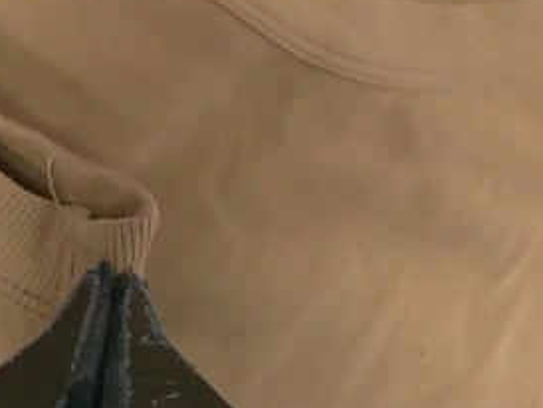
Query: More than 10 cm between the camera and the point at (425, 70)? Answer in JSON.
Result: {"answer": true}
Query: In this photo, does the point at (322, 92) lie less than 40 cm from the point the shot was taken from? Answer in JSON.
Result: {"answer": true}
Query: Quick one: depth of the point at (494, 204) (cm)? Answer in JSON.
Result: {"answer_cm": 24.4}
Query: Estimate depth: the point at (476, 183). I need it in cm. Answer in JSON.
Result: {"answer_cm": 23.9}
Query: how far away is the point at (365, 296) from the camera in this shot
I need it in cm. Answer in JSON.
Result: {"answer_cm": 23.6}
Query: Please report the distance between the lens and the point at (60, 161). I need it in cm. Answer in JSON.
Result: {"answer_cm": 17.6}
